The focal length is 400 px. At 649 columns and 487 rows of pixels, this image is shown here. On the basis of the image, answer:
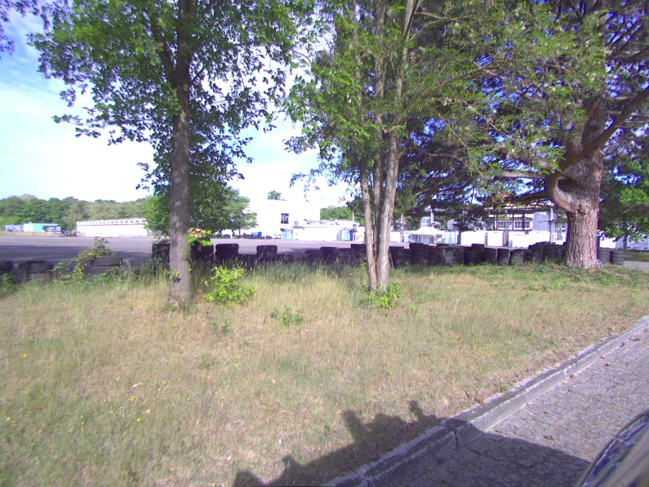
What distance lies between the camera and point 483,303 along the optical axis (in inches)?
270

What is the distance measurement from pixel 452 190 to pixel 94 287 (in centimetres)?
1333

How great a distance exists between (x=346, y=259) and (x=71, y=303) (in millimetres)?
9348

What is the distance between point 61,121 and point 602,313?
29.6 ft

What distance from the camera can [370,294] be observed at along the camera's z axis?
6.50m

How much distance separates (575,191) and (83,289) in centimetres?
1566

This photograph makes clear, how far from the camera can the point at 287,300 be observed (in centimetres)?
695

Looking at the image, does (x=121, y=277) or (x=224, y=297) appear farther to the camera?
(x=121, y=277)

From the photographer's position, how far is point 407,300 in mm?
7660

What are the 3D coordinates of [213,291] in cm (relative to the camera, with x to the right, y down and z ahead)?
(-169, 71, 606)

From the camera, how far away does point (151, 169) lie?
7.32 meters

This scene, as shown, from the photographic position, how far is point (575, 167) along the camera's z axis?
15.0m

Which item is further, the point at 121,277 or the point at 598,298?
the point at 598,298

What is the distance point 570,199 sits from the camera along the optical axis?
14725 millimetres

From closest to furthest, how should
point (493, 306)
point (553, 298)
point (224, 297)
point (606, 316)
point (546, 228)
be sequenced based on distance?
1. point (224, 297)
2. point (493, 306)
3. point (606, 316)
4. point (553, 298)
5. point (546, 228)

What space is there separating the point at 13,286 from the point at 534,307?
926cm

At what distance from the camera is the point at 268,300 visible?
21.9ft

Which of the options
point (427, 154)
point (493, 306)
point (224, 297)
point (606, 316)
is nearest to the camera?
point (224, 297)

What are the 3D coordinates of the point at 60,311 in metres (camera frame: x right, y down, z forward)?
(-3.78, 0.94, 5.56)

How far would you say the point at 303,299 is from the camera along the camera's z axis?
741cm

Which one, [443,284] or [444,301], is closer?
[444,301]

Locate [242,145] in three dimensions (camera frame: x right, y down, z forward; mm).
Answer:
(-1443, -1662, 6974)

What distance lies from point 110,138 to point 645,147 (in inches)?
992
